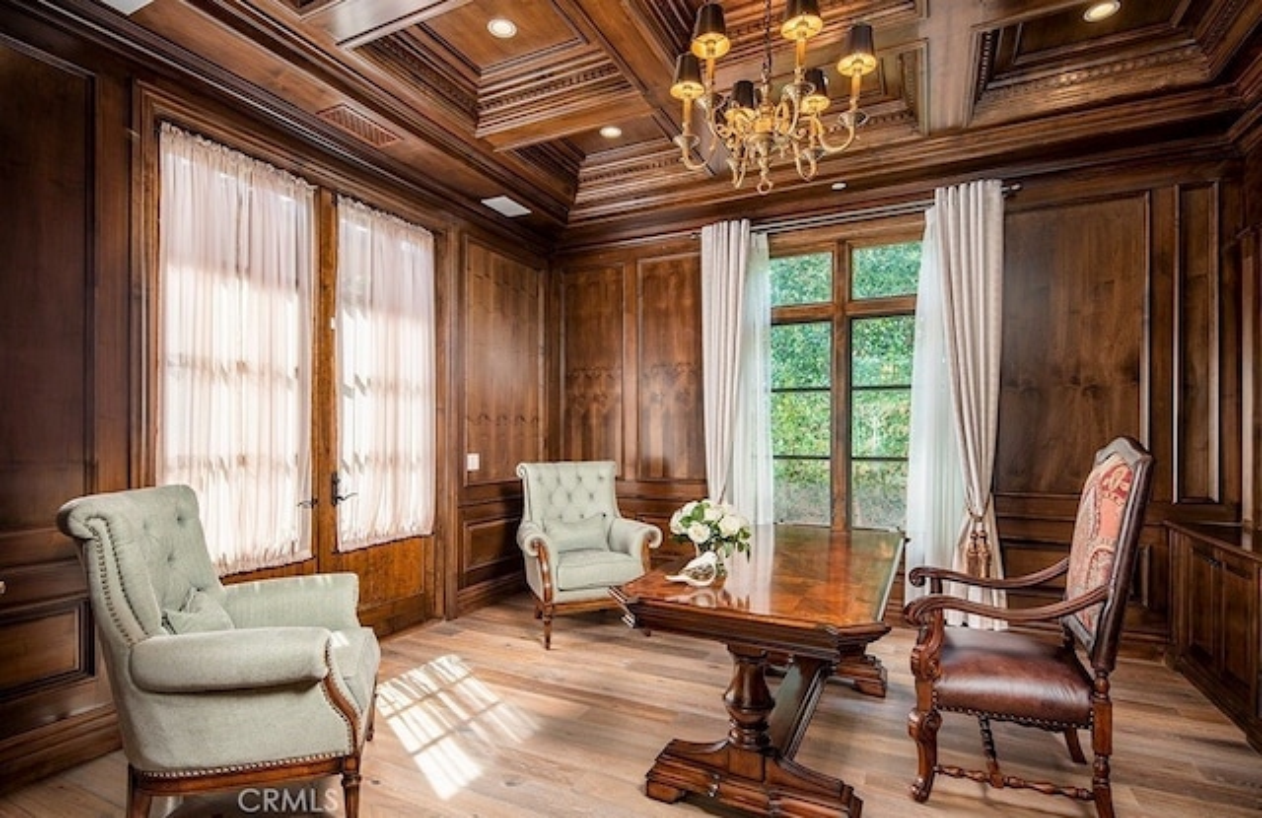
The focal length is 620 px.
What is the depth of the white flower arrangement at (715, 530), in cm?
243.6
